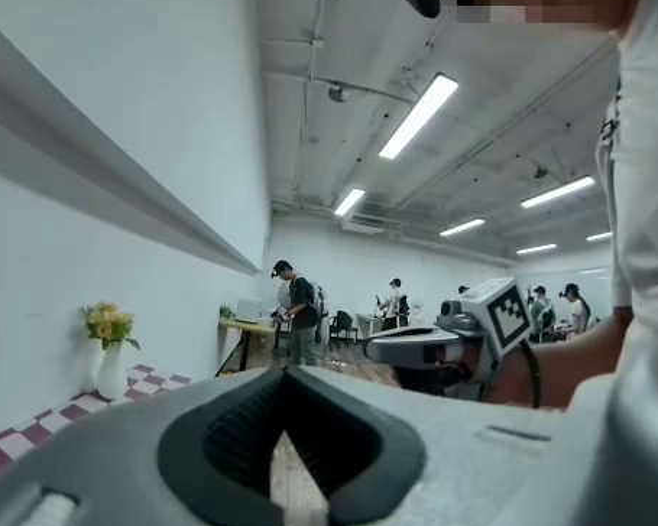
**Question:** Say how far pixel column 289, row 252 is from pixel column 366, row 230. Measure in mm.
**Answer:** roughly 1851 mm

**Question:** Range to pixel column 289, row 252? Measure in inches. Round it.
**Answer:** The depth is 196 in.

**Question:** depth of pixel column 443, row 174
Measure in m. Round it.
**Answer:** About 3.43 m from the camera.

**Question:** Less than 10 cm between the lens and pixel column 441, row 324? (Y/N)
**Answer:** N

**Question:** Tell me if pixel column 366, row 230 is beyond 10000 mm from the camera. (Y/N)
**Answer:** N

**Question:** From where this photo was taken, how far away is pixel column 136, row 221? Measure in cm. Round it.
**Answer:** 62 cm from the camera.

